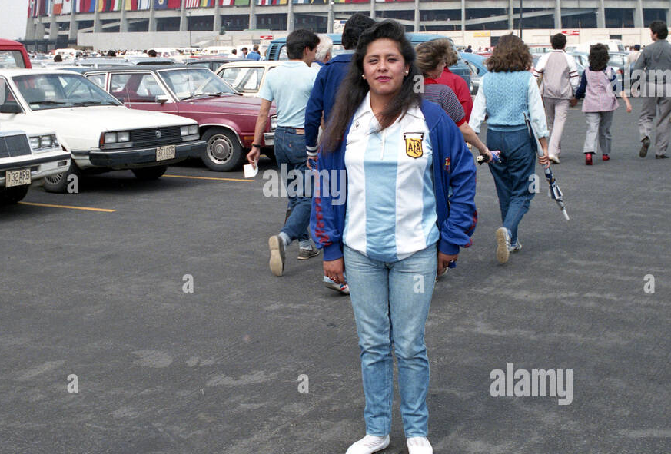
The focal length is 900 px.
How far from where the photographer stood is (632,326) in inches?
228

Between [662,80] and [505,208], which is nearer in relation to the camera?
[505,208]

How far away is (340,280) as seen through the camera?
383cm

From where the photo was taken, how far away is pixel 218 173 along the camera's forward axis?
13.5m

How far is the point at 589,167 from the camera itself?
13524 millimetres

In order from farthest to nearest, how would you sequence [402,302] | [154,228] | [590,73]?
1. [590,73]
2. [154,228]
3. [402,302]

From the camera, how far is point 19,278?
7.11m

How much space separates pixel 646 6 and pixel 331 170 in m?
83.1

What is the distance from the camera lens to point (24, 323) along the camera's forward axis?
5.89 meters

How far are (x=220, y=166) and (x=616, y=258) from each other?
7333mm

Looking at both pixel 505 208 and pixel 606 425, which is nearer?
pixel 606 425

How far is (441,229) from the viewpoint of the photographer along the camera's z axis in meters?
3.79

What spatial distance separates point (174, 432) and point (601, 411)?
6.72 feet

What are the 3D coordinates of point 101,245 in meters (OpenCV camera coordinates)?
(-2.19, 0.17, 8.35)

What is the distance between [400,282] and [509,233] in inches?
164

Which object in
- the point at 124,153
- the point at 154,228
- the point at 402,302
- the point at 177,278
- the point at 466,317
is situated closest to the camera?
the point at 402,302

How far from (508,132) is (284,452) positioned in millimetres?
4530

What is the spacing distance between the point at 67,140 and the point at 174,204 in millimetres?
1845

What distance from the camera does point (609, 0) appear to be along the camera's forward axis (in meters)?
79.2

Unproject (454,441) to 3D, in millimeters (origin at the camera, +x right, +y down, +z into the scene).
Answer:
(539, 971, 4103)

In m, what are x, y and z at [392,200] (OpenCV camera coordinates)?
(0.23, -0.11, 3.69)

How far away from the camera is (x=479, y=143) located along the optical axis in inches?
298

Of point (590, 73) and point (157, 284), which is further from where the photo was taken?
point (590, 73)
